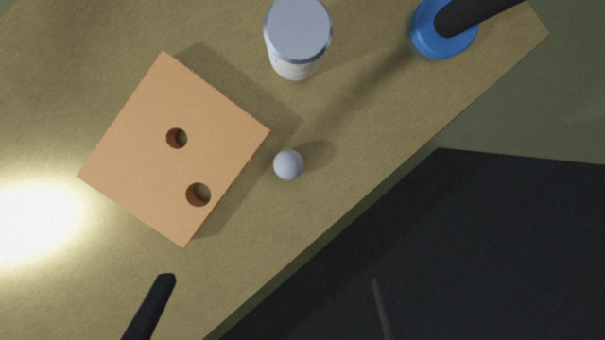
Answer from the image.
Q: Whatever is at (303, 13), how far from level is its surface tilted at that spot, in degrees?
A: 0
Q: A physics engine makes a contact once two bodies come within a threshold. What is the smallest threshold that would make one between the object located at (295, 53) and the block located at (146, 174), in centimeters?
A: 6.9
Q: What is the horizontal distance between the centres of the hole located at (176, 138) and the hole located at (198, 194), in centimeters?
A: 8.1
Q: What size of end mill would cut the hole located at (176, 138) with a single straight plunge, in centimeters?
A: 2.8
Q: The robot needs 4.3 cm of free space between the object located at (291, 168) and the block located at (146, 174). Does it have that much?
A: No
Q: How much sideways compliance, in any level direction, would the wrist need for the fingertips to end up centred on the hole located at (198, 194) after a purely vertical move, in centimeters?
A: 12.0
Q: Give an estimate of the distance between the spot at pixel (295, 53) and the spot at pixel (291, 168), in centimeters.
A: 14.7
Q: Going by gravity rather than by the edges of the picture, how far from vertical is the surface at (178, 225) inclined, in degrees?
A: 90
